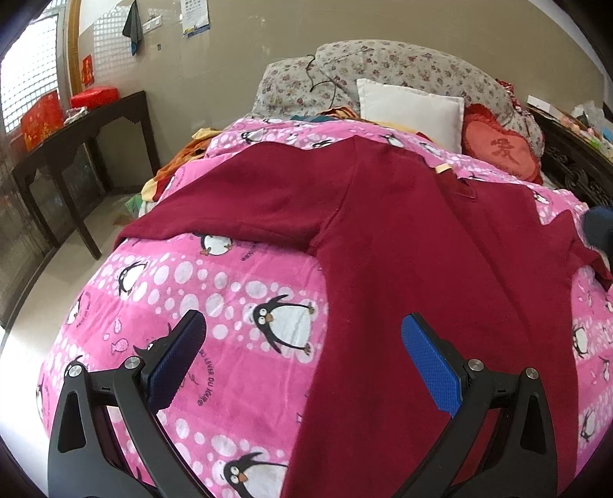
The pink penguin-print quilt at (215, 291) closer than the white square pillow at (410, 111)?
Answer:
yep
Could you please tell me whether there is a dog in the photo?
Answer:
No, there isn't.
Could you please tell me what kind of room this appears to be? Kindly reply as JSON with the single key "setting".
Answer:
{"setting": "bedroom"}
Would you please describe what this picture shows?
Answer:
A dark red garment is spread out over bedding in a room, with pillows and cushions behind it, a dark wooden table to the left, and black gripper fingers in the foreground.
